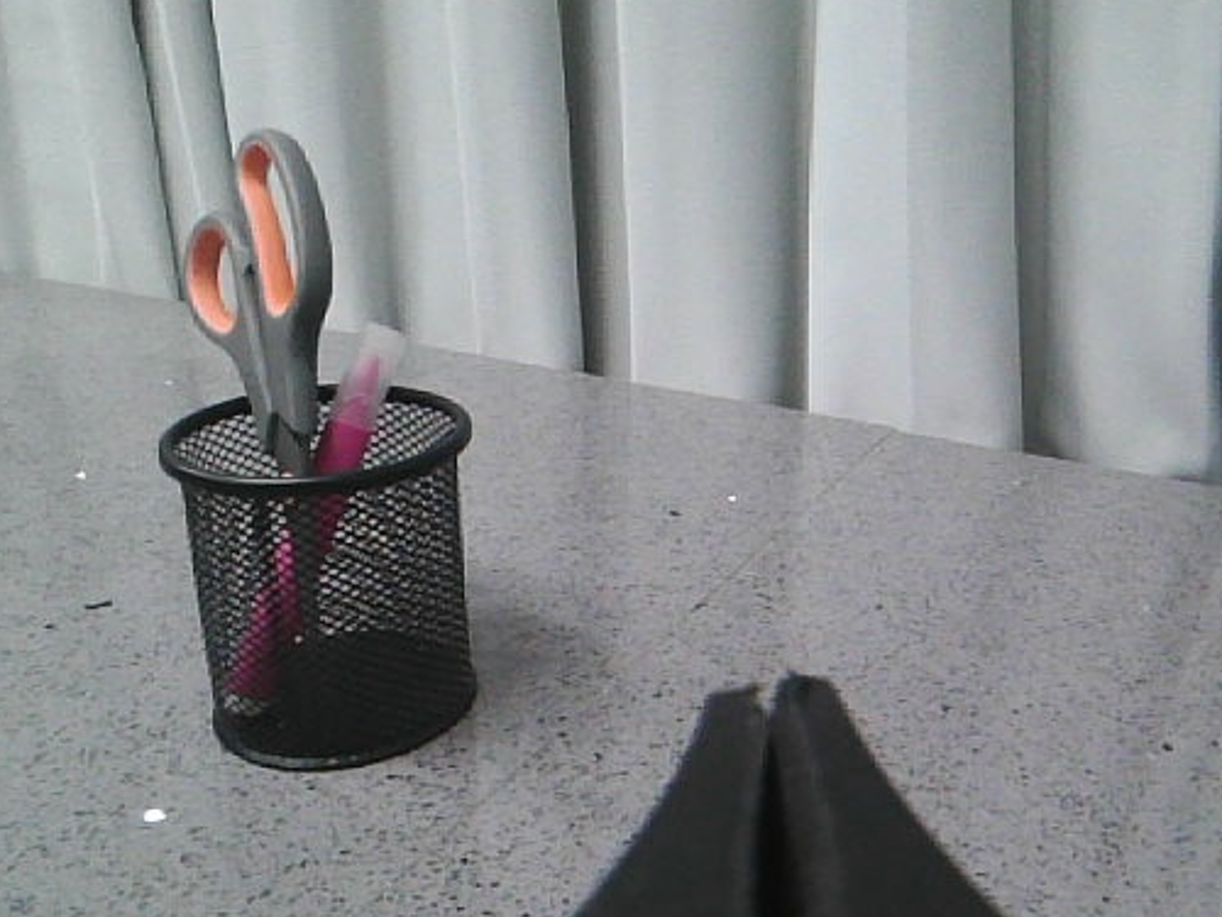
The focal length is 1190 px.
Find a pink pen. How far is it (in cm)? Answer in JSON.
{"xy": [272, 634], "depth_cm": 34.5}
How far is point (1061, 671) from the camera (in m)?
0.433
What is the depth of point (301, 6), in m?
0.759
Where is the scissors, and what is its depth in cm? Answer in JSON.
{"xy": [267, 333], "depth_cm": 38.0}
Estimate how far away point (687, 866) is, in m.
0.080
